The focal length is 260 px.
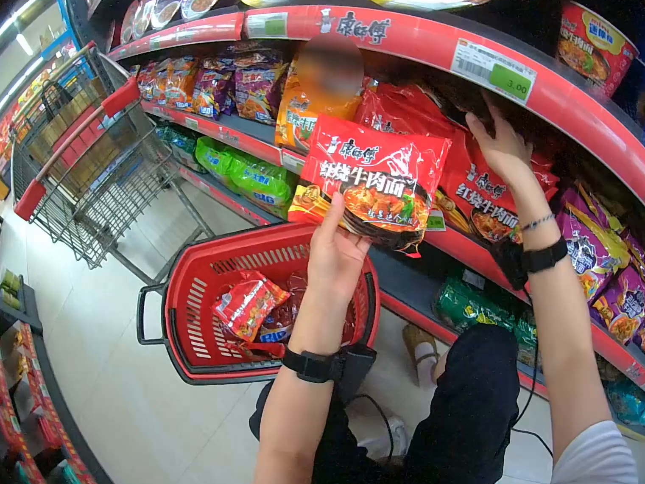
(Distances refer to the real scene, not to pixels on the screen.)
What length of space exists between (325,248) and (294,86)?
34.5cm

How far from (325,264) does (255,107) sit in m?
0.438

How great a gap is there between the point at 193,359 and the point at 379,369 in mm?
517

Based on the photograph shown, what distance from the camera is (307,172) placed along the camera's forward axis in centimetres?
33.8

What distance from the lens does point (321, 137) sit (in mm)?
319

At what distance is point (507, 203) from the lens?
0.304 metres

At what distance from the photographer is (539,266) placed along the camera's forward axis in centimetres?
21.9

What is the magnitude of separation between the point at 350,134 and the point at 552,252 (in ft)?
0.911

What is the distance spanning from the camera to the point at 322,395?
276mm

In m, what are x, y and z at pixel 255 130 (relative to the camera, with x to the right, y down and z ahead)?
(-0.154, -0.251, 0.542)

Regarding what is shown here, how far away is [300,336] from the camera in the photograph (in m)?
0.288

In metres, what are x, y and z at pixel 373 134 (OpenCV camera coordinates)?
(0.061, -0.132, 0.297)

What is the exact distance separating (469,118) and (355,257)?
24.7 centimetres

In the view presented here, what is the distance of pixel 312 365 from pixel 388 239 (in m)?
0.172

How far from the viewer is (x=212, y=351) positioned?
561 millimetres

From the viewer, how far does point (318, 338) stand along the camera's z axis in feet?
0.924

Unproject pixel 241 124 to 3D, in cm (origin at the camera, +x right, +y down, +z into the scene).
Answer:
(-19.5, -28.0, 55.8)

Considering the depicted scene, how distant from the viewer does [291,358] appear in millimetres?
280
